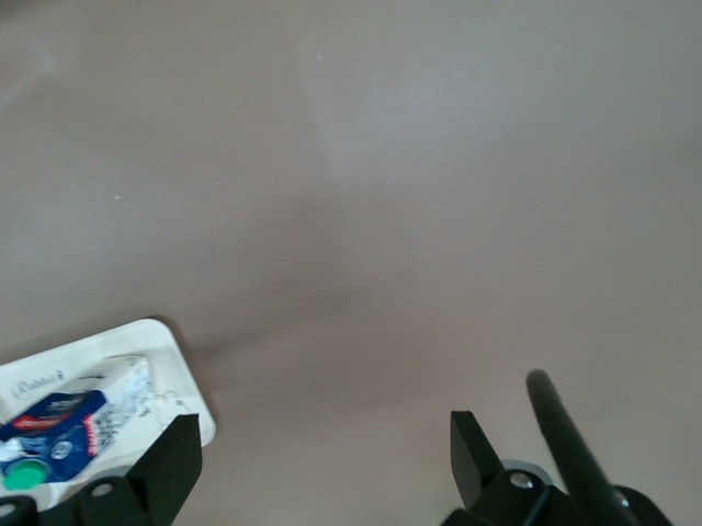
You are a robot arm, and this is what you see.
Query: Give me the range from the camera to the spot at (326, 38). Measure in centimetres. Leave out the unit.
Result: 52.4
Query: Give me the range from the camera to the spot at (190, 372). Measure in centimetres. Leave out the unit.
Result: 63.5
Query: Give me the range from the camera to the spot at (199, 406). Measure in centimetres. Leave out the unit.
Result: 64.4
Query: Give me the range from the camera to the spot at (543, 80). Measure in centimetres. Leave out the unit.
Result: 53.4
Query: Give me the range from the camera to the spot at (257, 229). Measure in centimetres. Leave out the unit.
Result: 58.3
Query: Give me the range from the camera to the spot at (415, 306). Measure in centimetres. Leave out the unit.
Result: 60.8
